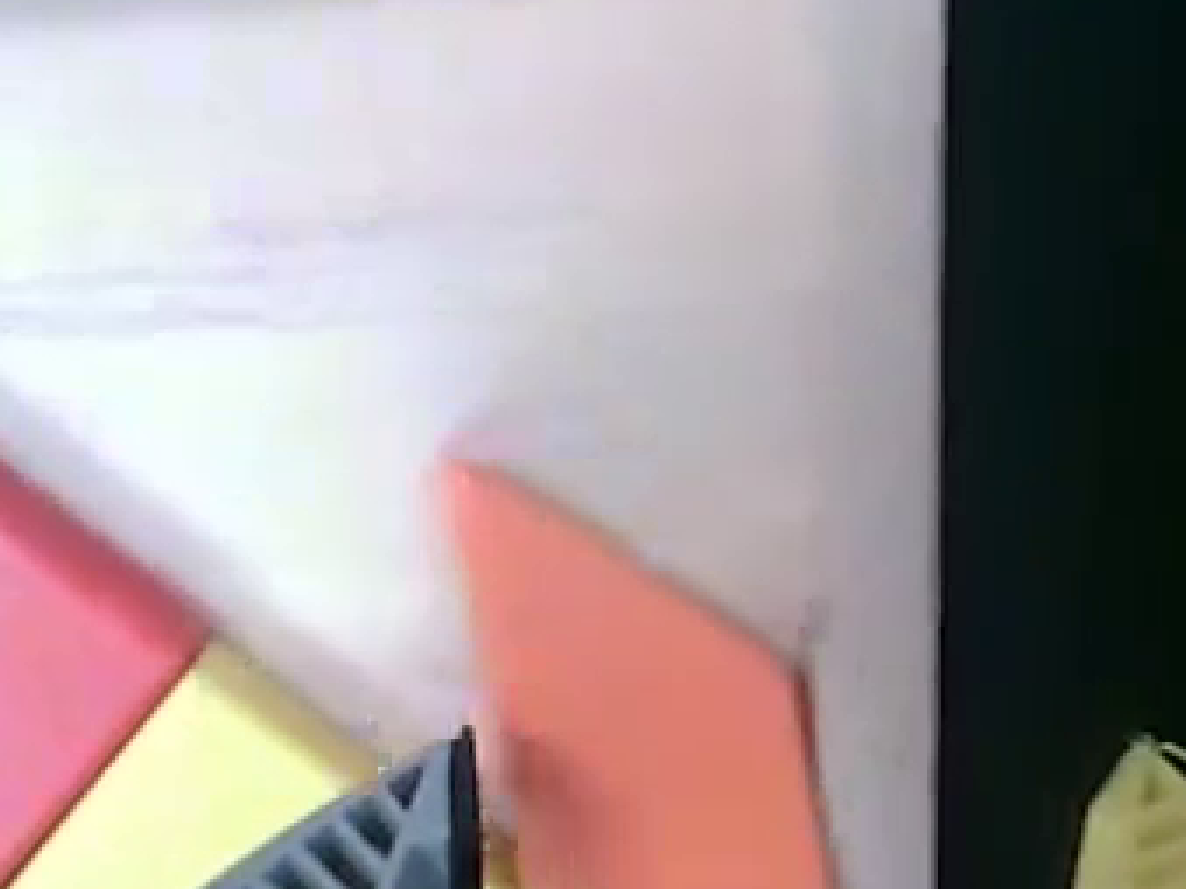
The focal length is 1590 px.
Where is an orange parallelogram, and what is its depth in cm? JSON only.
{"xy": [659, 848], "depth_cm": 14.1}
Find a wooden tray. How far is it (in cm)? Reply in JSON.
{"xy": [883, 152], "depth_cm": 12.5}
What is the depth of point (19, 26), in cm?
11.9
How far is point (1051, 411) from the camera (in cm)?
13.6
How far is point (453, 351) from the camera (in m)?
0.129
